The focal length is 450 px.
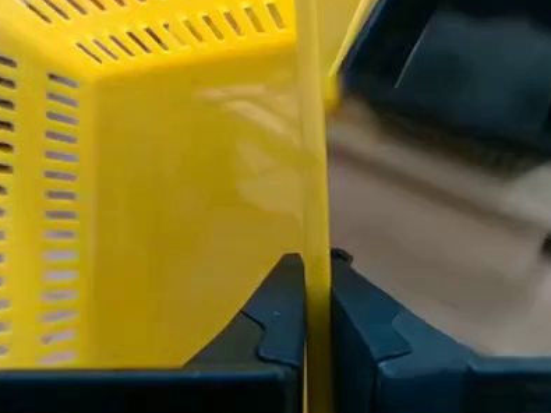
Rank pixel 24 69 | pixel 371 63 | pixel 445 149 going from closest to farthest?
1. pixel 24 69
2. pixel 371 63
3. pixel 445 149

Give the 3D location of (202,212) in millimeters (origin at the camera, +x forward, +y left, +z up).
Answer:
(173, 28, -2)

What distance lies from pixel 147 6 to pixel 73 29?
0.105ft

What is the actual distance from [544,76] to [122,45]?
0.794 ft

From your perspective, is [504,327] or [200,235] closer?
[200,235]

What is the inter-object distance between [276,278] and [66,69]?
142mm

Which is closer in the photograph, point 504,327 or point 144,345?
point 144,345

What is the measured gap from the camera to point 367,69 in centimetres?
24.8

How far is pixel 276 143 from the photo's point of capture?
171 mm

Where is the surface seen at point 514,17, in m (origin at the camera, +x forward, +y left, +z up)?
(0.285, -0.151, 0.120)

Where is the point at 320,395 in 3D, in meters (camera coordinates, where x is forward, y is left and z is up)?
(0.084, -0.008, -0.035)

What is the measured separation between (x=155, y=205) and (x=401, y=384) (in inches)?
5.48

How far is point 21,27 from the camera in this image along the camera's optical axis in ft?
0.526

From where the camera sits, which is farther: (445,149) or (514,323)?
(445,149)

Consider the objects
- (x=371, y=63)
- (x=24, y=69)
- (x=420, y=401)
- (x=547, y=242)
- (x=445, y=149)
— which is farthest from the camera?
(x=445, y=149)

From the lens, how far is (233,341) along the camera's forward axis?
65 mm

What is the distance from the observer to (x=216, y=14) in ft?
0.548

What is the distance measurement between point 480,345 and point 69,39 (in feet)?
0.866

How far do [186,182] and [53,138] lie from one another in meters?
0.054

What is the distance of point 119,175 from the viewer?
0.600ft

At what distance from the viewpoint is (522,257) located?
27.7 cm

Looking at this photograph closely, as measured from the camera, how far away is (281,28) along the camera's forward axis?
17.2 centimetres

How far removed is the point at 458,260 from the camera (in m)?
0.285
